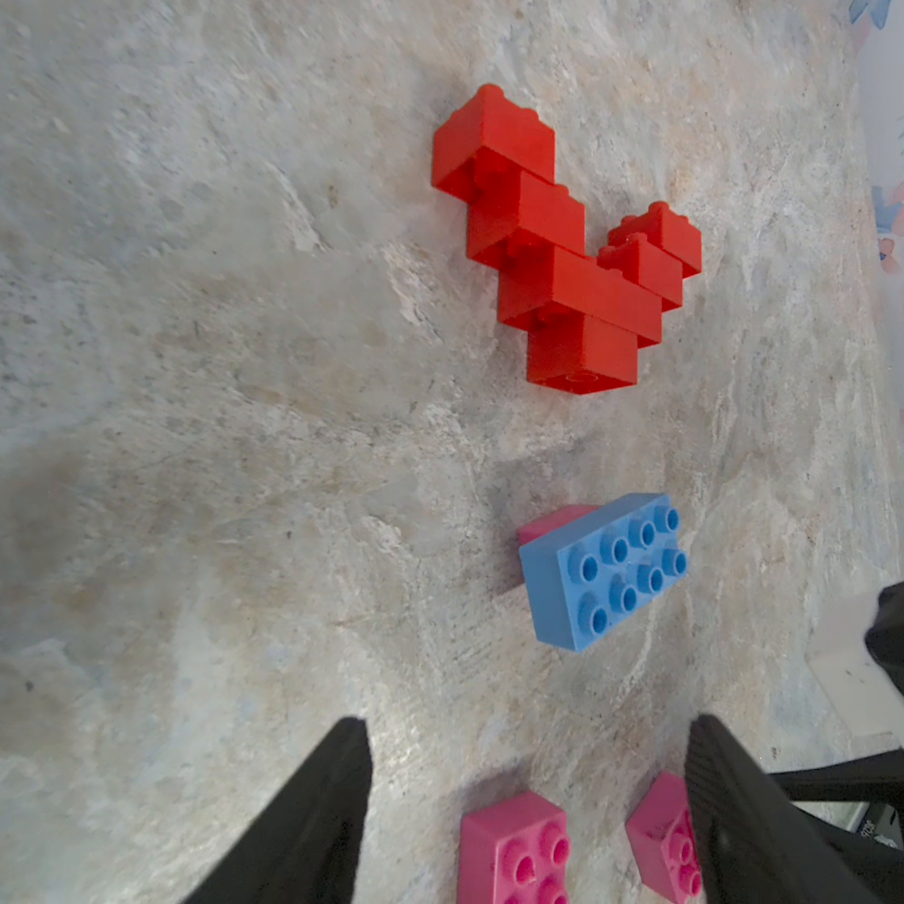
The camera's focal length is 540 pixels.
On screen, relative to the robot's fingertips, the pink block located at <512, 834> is lower.
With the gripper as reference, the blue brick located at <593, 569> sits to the right.
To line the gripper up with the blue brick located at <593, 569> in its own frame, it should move 2.0 centimeters to the right and 2.7 centimeters down.
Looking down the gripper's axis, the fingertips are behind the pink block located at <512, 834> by 3.6 centimeters.
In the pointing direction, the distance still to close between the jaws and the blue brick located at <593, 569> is 7.3 centimeters.
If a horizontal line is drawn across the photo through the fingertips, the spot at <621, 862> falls below it.
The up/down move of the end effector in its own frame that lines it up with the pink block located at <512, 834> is 9.7 centimeters down.
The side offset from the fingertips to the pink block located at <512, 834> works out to 0.6 centimeters to the left.
